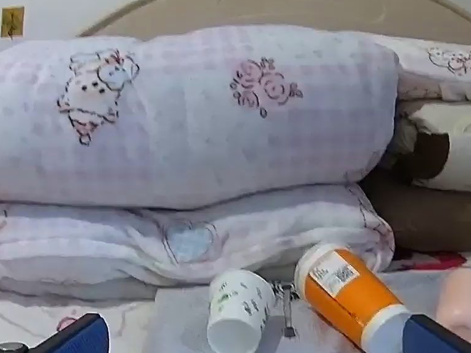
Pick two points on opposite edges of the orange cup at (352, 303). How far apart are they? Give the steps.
Actual size ≈ 6.9 cm
Edges: (331, 325), (377, 278)
Size in the image = √((377 − 331)² + (325 − 278)²) = 66 px
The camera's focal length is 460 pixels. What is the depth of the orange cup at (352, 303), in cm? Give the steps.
Depth = focal length × actual size ÷ size in the image = 460 × 6.9 ÷ 66 = 48.1 cm
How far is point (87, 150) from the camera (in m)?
0.525
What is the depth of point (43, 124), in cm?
51.3
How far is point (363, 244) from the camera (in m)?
0.597
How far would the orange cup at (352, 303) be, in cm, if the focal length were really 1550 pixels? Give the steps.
Depth = focal length × actual size ÷ size in the image = 1550 × 6.9 ÷ 66 = 162.0 cm
